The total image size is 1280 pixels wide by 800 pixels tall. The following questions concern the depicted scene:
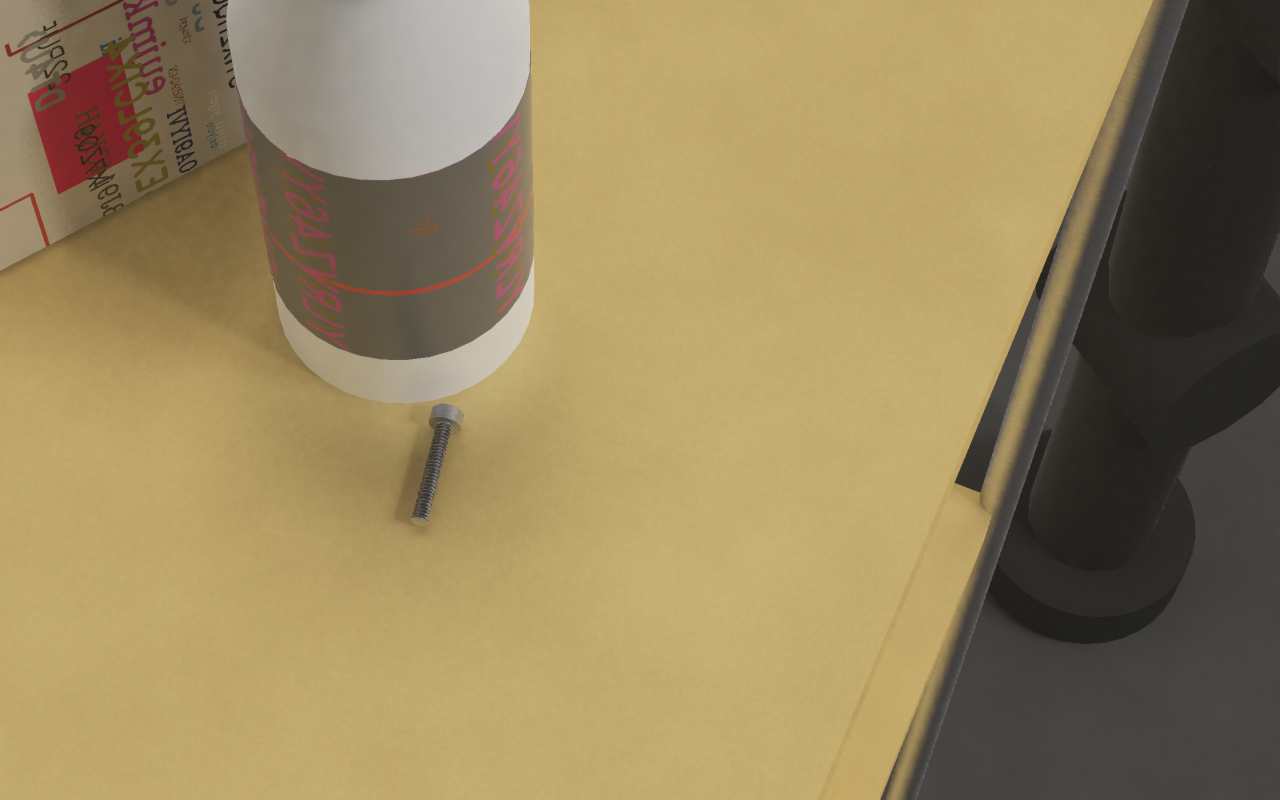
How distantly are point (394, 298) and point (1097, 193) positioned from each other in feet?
0.817

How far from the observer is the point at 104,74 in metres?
0.428

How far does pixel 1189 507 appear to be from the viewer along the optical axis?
106.4cm

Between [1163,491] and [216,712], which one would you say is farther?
[1163,491]

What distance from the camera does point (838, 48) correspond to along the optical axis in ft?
1.583

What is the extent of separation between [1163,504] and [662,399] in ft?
2.008

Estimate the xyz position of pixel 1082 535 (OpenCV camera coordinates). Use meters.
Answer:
(0.178, 0.055, 1.022)

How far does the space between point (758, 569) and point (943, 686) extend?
452 mm

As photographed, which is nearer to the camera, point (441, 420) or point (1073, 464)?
point (441, 420)

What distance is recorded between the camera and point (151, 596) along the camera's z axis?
0.422m

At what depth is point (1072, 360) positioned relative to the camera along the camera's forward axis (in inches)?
44.74

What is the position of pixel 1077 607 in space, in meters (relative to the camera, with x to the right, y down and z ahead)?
(0.179, 0.085, 1.039)

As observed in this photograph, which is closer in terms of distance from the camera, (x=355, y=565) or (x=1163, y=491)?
(x=355, y=565)

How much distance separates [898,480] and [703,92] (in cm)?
8.8

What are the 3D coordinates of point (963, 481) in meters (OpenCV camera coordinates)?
(0.141, 0.036, 1.104)

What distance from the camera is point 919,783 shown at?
94.9cm

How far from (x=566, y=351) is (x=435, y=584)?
0.050 meters

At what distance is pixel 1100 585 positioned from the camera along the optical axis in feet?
3.421

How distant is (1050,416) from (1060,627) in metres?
0.111

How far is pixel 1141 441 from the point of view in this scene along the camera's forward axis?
3.111 ft

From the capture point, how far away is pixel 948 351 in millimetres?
450
